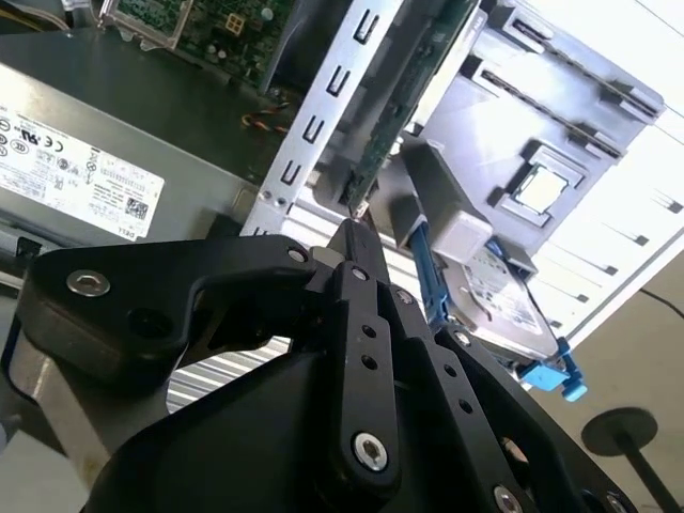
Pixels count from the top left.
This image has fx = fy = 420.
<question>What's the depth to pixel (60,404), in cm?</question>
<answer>That's 6.6 cm.</answer>
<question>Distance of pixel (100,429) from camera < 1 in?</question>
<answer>No</answer>
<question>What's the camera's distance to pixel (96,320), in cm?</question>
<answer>The camera is 6.5 cm from pixel (96,320).</answer>
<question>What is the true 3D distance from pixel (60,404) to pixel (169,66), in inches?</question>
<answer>10.8 in</answer>
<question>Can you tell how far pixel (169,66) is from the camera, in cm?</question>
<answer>It's 28.4 cm away.</answer>
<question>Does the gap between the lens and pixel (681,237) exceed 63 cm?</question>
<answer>No</answer>
